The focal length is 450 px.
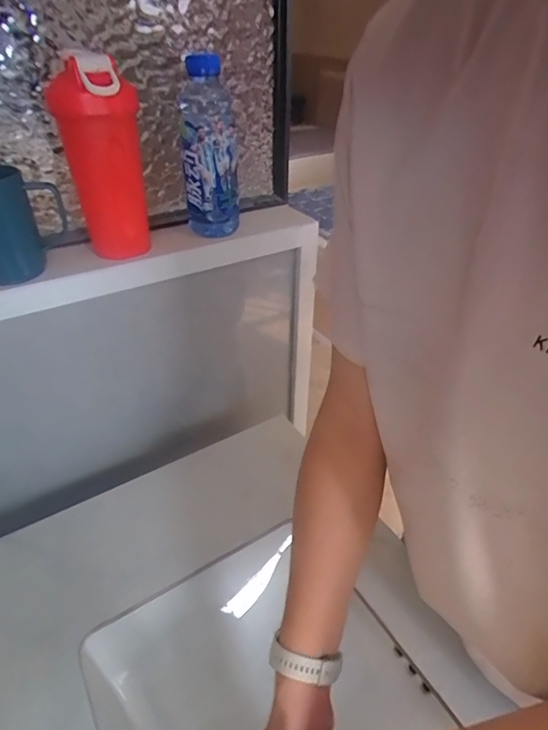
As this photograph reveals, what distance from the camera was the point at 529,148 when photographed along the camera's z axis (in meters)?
0.196

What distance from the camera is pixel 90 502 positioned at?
26.32 inches

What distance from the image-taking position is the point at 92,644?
1.682 ft

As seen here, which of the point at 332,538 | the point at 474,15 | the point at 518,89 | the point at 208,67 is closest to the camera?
the point at 518,89

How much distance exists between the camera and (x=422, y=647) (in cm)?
51.1

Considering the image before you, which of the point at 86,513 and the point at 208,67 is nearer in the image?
the point at 208,67

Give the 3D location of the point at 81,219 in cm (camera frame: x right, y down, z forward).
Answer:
(-27.0, -20.5, 63.6)

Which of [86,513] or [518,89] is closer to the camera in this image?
[518,89]

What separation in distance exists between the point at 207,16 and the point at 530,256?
0.587 m

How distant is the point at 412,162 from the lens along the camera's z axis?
254mm

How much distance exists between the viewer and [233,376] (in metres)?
0.932

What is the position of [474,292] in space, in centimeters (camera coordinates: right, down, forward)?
(10.6, -3.8, 23.9)

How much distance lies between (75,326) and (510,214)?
0.543 m

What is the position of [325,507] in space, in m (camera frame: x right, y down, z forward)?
(0.049, 0.137, 0.433)

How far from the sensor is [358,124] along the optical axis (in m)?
0.275

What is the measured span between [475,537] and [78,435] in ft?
2.054

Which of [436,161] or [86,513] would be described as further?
[86,513]

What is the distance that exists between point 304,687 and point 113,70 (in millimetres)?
648

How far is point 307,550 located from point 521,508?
9.03 inches

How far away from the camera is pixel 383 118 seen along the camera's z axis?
0.860ft

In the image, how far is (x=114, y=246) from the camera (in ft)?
1.888

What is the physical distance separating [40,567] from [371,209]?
1.942ft

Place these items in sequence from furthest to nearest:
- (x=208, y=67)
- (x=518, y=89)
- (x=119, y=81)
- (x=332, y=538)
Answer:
(x=208, y=67)
(x=119, y=81)
(x=332, y=538)
(x=518, y=89)
